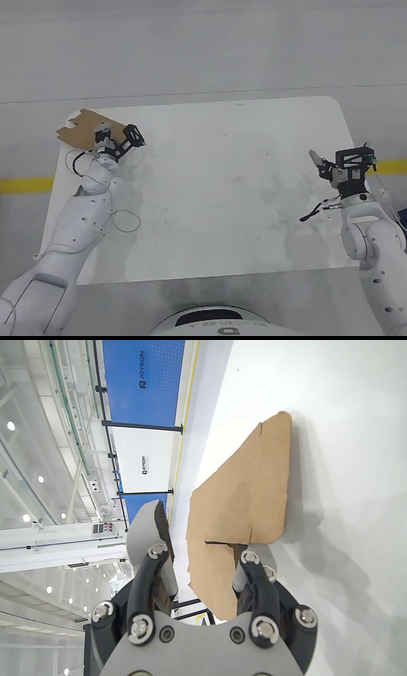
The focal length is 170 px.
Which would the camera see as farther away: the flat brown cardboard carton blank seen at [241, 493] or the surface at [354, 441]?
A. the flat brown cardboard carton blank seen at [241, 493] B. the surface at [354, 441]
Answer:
A
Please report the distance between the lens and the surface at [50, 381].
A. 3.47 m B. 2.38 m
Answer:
A
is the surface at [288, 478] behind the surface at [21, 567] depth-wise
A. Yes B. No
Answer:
B
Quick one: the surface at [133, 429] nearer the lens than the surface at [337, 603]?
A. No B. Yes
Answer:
A
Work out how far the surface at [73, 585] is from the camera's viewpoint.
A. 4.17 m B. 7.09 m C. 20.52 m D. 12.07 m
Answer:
A
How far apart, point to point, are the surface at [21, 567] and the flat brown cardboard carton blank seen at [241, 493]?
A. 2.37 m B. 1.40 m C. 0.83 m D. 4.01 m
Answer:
D
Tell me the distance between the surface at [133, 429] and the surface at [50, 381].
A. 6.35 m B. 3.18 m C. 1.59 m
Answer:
B
